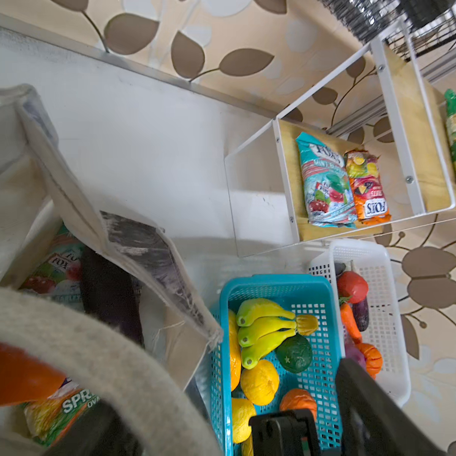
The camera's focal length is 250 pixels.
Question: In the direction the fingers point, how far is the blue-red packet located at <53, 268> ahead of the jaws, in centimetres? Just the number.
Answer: 17.5

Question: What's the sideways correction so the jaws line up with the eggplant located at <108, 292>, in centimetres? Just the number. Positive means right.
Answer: -14.7

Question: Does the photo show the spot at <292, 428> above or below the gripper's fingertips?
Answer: below

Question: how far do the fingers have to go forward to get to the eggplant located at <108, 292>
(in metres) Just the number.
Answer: 0.157

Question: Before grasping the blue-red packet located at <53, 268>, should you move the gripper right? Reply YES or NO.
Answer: NO

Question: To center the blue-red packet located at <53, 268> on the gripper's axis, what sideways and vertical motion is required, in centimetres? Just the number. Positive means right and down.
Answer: [-21.5, 7.7]

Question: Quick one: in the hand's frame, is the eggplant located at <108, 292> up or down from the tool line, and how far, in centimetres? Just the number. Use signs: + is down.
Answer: 9.3

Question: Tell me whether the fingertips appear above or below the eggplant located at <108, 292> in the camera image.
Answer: below

